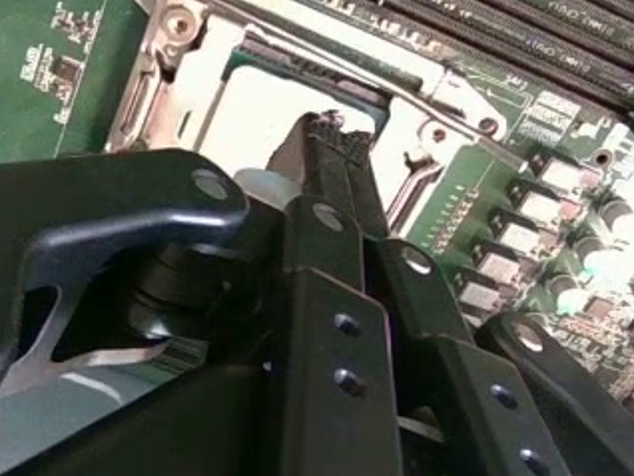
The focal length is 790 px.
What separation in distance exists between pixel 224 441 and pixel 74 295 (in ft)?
0.101

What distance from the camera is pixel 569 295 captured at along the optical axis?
0.228 m

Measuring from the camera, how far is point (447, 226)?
0.225 meters

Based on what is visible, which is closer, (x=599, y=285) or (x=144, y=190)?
(x=144, y=190)

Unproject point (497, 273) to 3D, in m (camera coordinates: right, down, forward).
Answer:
(0.050, 0.010, 0.226)

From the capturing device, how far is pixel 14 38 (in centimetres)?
19.6

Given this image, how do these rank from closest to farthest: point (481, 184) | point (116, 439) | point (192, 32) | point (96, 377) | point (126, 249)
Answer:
1. point (116, 439)
2. point (126, 249)
3. point (192, 32)
4. point (481, 184)
5. point (96, 377)

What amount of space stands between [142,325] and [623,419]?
0.222ft

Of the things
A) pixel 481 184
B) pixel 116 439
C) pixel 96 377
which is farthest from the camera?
pixel 96 377

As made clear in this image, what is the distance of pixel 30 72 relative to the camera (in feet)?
0.658

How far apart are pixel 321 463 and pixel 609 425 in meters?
0.054

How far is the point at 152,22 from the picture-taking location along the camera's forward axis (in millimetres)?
189

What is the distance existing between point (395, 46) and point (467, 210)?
5.2 centimetres

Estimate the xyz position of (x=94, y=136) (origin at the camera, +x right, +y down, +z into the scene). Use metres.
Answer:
(-0.060, -0.028, 0.210)

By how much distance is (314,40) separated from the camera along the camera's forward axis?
0.642ft

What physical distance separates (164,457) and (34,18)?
153 mm

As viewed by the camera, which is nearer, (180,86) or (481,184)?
(180,86)

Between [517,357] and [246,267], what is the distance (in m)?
0.041

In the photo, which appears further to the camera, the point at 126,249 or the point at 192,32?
the point at 192,32

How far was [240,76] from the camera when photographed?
193 millimetres

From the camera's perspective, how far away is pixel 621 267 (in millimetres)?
233

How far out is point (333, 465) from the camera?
7.2 centimetres

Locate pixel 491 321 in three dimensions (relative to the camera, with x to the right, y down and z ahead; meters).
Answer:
(0.026, 0.013, 0.123)
